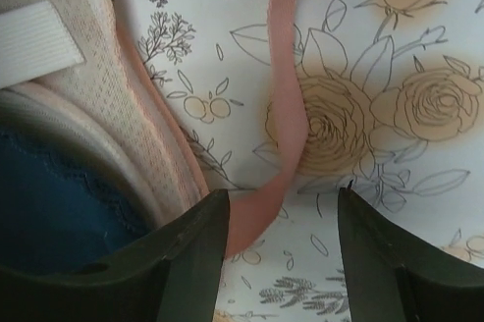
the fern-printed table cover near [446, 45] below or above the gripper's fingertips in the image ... Above
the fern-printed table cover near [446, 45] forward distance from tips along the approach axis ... 19 millimetres
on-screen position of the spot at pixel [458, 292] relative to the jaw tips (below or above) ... Below
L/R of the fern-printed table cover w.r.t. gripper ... Right
